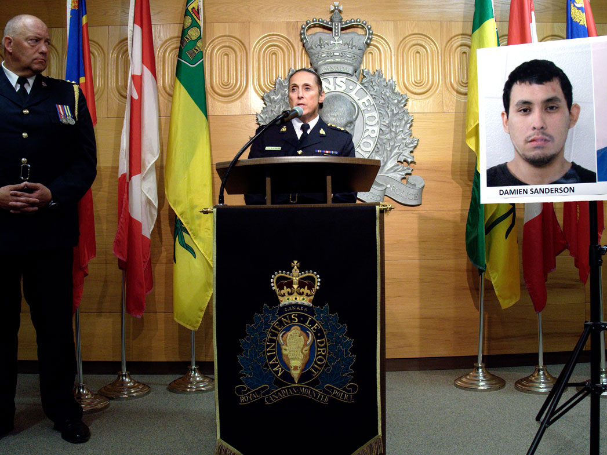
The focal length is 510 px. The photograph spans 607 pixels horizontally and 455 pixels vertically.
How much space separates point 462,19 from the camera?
338cm

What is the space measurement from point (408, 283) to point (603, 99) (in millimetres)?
1821

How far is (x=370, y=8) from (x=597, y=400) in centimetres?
270

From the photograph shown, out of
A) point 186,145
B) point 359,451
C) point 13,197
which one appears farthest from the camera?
point 186,145

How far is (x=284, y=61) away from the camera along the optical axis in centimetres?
338

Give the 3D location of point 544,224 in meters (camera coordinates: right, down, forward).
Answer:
(1.45, -0.02, 3.03)

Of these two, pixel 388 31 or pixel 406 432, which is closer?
pixel 406 432

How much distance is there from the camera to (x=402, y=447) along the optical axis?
2130 mm

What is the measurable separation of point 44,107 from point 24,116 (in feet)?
0.31

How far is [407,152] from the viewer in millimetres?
3330

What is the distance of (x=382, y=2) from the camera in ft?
11.1

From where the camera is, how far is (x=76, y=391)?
9.36 ft

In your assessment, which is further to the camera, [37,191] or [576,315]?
[576,315]

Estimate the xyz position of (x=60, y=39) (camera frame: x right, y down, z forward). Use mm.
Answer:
(-1596, -1241, 3480)

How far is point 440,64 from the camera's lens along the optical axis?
3376 millimetres

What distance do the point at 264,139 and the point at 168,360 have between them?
1.68 m

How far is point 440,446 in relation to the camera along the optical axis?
213 centimetres

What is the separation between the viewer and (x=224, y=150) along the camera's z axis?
3.40 m

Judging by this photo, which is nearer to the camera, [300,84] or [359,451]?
[359,451]

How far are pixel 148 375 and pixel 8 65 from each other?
203 centimetres

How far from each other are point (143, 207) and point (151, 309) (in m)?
0.78

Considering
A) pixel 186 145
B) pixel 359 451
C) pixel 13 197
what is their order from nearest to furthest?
pixel 359 451
pixel 13 197
pixel 186 145

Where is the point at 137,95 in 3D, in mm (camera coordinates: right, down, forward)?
(-946, -757, 3002)
